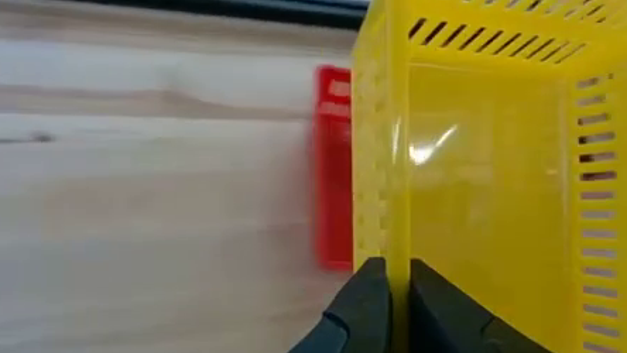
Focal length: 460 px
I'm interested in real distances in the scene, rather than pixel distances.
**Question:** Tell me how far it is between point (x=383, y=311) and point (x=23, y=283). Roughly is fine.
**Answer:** 29 centimetres

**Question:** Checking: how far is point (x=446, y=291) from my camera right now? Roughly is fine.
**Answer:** 8 centimetres

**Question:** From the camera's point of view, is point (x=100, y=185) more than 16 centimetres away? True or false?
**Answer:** true

